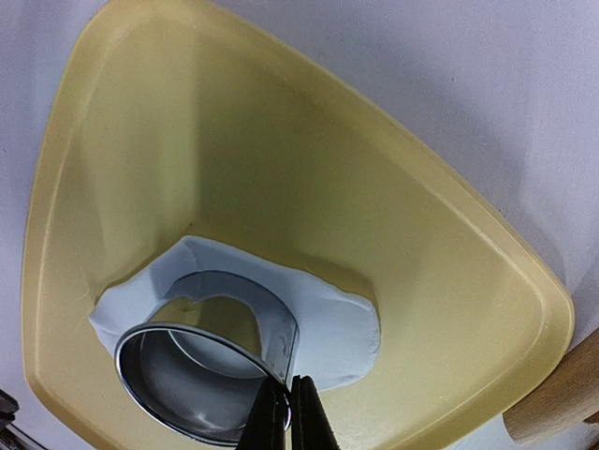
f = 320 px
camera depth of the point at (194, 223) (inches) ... 4
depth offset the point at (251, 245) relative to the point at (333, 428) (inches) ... -1
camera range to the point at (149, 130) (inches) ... 4
